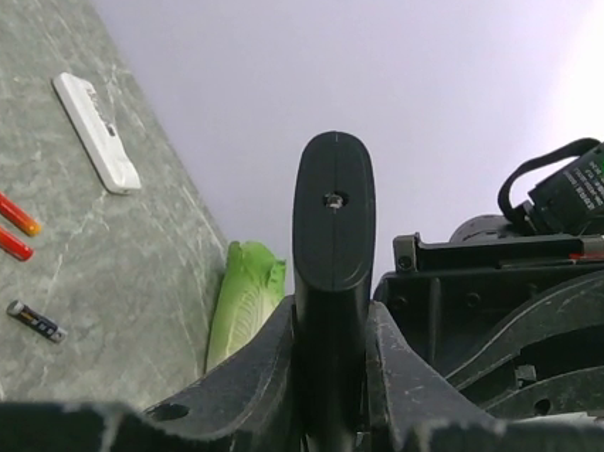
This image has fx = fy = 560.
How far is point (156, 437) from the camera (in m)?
0.04
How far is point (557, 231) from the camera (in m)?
0.29
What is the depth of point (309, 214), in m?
0.09
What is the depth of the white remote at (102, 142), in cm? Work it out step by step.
Real size: about 13.4 cm
Edges: (68, 74), (128, 194)
Size in pixels = sqrt((128 - 68)^2 + (194 - 74)^2) = 134 px
Distance from the camera = focal length * real size / size in pixels = 560 * 13.4 / 134 = 56.0 cm
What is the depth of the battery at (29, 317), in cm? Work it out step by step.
Real size: about 4.2 cm
Edges: (9, 305), (63, 338)
Size in pixels = sqrt((63 - 9)^2 + (338 - 305)^2) = 63 px
Distance from the camera = focal length * real size / size in pixels = 560 * 4.2 / 63 = 37.3 cm
